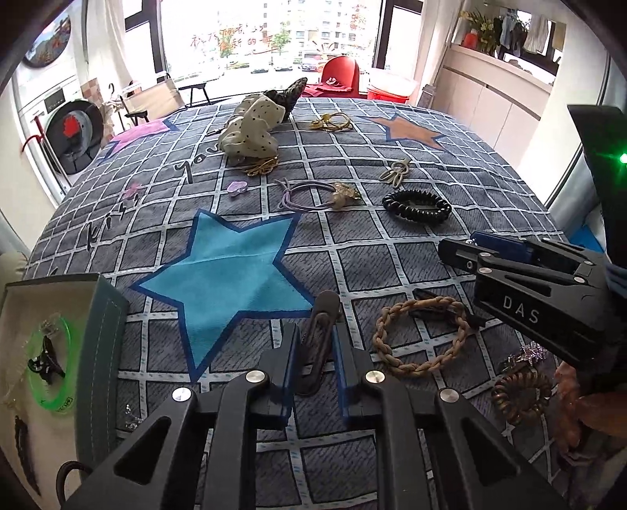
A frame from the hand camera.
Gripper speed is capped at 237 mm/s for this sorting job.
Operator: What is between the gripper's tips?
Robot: A dark brown, elongated hair clip is between the tips.
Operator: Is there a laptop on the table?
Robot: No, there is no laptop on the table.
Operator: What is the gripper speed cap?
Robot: The gripper speed cap is 237 mm/s.
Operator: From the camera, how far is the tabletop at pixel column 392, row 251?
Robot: 16.5 centimetres
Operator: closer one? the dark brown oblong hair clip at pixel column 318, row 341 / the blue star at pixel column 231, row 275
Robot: the dark brown oblong hair clip
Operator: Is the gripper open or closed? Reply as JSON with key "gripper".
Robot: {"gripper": "closed"}
